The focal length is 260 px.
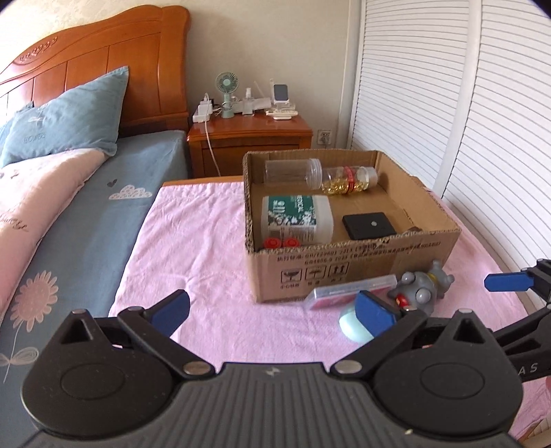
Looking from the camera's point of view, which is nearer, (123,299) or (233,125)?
(123,299)

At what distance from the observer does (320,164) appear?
402 mm

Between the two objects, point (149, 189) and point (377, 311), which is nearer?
point (377, 311)

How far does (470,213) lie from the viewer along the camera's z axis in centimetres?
53.9

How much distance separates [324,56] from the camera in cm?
106.8

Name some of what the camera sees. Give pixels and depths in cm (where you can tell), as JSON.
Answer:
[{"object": "bed", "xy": [51, 206]}, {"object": "cardboard box", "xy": [362, 255], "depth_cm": 24.2}, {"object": "pink-covered table", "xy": [193, 241], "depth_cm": 34.8}, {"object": "wooden nightstand", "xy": [248, 137], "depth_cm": 90.5}]

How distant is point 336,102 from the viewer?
1.237m

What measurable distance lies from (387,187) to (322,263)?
26.6 centimetres

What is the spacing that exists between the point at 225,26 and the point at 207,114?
483 mm

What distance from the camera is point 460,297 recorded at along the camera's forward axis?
0.265 meters

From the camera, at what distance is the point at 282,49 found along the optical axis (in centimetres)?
102.7

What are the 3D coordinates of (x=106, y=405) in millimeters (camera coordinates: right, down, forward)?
(-38, 40, 39)

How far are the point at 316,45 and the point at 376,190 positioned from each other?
1040 mm

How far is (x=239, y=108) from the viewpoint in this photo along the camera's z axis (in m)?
1.060

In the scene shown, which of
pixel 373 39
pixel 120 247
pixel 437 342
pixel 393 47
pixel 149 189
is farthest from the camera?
pixel 373 39

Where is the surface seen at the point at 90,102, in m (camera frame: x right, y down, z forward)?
(-0.699, -0.494, 0.708)

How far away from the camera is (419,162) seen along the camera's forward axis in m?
0.785

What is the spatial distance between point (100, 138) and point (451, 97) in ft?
3.852
